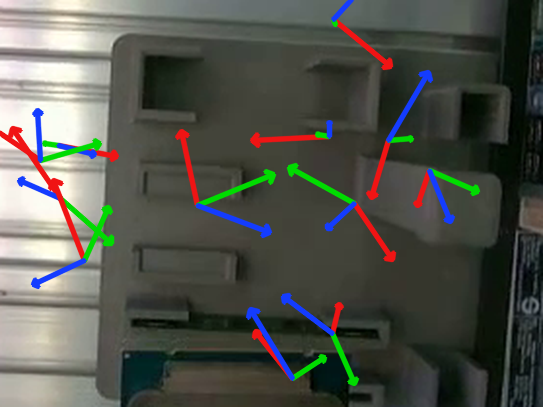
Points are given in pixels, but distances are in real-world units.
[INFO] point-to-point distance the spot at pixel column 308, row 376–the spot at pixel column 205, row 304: 285 mm.
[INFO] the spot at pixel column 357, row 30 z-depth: 438 mm.
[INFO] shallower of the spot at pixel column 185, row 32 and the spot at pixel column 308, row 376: The spot at pixel column 308, row 376.
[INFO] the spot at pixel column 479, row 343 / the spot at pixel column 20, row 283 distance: 265 mm.
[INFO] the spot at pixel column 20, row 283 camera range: 429 mm.
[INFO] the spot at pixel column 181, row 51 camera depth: 393 mm.
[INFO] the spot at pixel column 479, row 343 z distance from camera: 458 mm.
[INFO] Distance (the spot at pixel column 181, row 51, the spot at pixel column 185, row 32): 38 mm.
